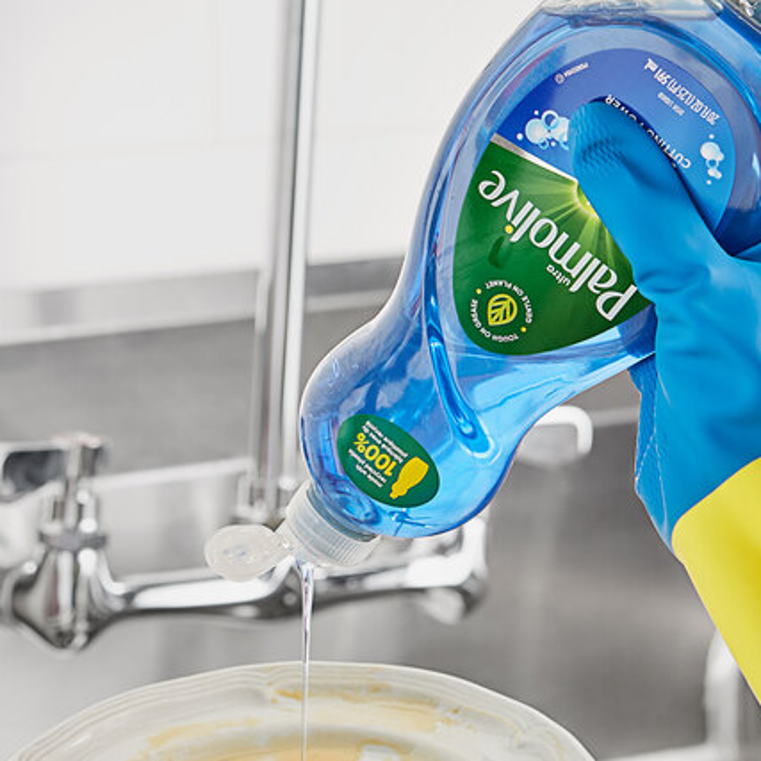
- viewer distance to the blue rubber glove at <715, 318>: 80.7 centimeters
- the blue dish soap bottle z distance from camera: 81.8 centimeters
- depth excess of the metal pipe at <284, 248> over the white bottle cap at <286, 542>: 29.2 centimeters
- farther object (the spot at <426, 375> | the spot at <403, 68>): the spot at <403, 68>
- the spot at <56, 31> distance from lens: 117.3 centimeters
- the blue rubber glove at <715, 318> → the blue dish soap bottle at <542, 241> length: 6.2 centimeters
